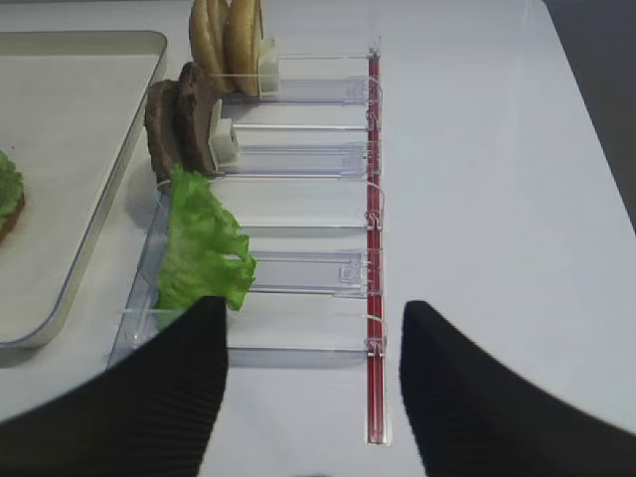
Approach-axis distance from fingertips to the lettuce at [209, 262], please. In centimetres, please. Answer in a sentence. That'd be 18.2 centimetres.
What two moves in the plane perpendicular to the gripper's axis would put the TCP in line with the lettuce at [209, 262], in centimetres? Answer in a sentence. The sideways and vertical offset from the gripper's axis to the lettuce at [209, 262] is 7.2 centimetres to the left and 7.3 centimetres down.
